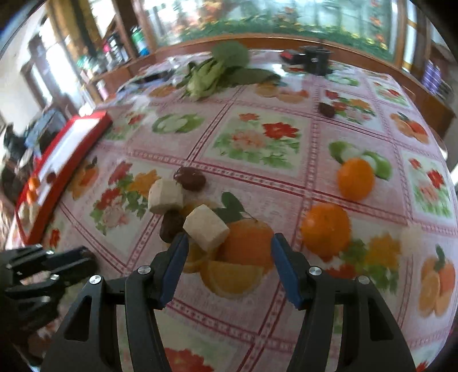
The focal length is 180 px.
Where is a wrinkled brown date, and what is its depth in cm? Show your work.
Position in the image: (191, 178)
Opposite edges: (174, 173), (205, 183)
Size in the image = √((205 - 174)² + (183 - 173)²) = 33 px
Actual size ≈ 2.9 cm
Distance = focal length · actual size / size in the image = 180 · 2.9 / 33 = 15.8 cm
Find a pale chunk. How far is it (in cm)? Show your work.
Position in the image: (204, 226)
Opposite edges: (190, 212), (221, 243)
Size in the image = √((221 - 190)² + (243 - 212)²) = 44 px
Actual size ≈ 3.0 cm
Distance = focal length · actual size / size in the image = 180 · 3.0 / 44 = 12.3 cm
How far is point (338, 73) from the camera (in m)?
0.274
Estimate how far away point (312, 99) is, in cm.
22.0
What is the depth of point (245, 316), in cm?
9.8
